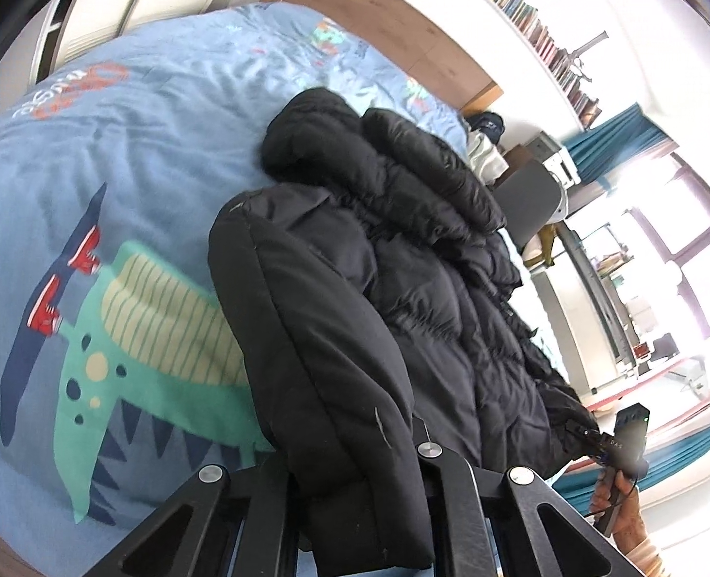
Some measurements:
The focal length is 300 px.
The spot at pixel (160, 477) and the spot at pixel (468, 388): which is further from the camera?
spot at pixel (468, 388)
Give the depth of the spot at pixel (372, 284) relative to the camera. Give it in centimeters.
25.8
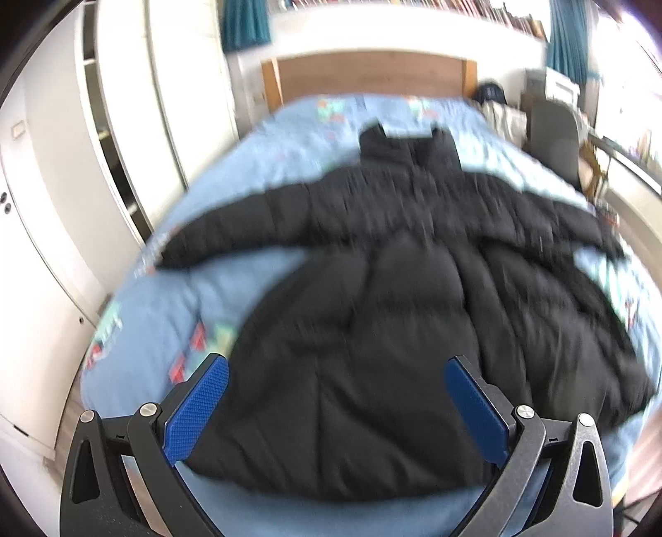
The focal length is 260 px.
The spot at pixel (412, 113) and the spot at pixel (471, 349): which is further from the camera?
spot at pixel (412, 113)
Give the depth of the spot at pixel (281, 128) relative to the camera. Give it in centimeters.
120.2
